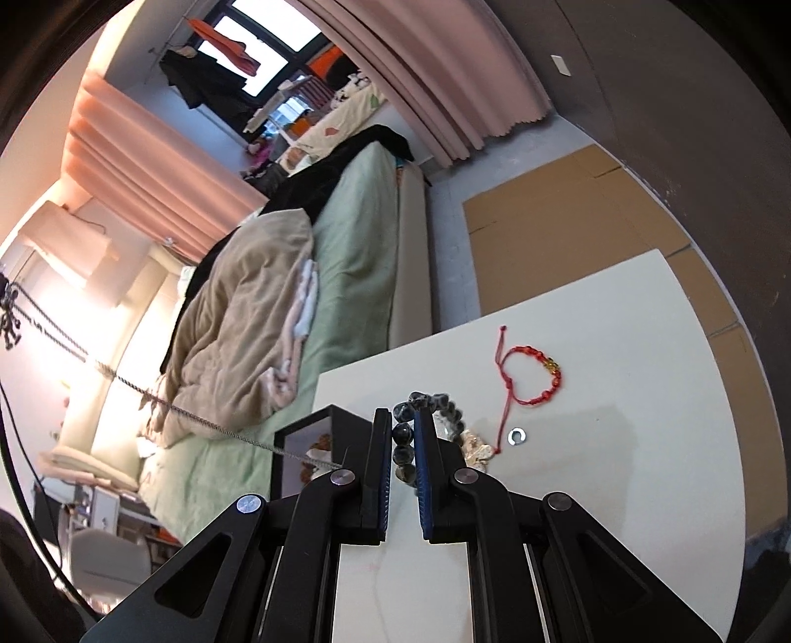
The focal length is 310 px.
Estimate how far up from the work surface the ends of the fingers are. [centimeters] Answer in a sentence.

I'd estimate 12.5 cm.

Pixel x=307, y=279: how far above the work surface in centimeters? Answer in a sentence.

It's 1.6 cm up.

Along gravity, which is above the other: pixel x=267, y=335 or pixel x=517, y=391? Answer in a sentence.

It's pixel x=267, y=335.

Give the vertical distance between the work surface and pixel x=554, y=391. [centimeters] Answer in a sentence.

Its height is 0.0 cm.

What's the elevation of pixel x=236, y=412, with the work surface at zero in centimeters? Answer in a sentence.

It's 5.3 cm up.

